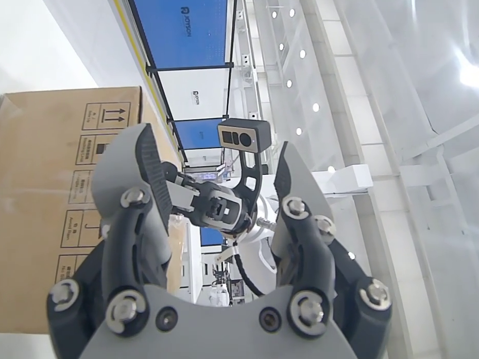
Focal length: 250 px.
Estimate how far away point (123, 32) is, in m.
2.416
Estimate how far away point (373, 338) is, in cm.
6.2
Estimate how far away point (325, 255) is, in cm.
7.0
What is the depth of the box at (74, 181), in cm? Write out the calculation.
Real size: about 22.7 cm
Edges: (30, 333), (101, 89)
Size in pixels = sqrt((101 - 30)^2 + (333 - 89)^2) = 254 px
Distance from the camera = focal length * real size / size in pixels = 250 * 22.7 / 254 = 22.3 cm
